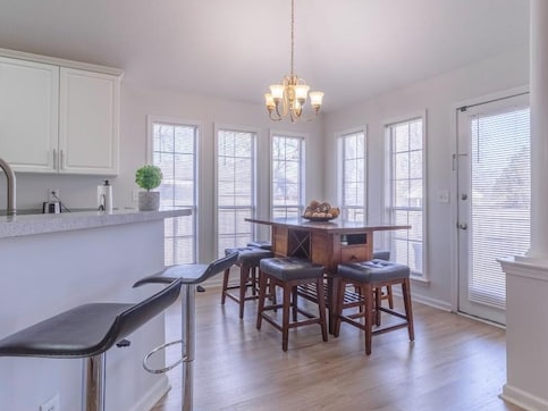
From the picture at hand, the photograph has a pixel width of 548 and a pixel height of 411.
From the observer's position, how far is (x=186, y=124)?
14.6 ft

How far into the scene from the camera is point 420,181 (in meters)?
3.96

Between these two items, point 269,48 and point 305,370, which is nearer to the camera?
point 305,370

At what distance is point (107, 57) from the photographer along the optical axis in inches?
140

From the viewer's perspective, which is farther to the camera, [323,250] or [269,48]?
[269,48]

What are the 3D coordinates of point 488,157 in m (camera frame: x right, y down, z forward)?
(1.99, -0.45, 3.25)

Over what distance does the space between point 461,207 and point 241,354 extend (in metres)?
2.49

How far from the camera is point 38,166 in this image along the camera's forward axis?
128 inches

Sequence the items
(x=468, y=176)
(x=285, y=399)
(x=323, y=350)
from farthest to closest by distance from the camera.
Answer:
(x=468, y=176) → (x=323, y=350) → (x=285, y=399)

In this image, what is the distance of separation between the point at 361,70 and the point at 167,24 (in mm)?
2114

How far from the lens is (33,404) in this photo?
4.44 feet

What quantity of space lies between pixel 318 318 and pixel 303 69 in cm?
285

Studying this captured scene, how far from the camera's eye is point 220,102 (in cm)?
463

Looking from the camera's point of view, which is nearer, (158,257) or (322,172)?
(158,257)

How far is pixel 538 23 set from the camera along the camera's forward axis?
1.99 metres

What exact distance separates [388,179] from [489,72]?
62.5 inches

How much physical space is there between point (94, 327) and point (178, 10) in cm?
302

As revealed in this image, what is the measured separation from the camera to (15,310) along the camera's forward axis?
4.16 ft

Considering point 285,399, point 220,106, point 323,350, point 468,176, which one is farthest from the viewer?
point 220,106

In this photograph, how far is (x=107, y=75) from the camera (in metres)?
3.57

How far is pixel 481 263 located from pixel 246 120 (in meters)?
3.22

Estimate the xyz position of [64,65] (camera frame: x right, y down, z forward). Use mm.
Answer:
(-1919, -1288, 3346)

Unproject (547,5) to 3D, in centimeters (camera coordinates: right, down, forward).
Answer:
(155, -114, 195)
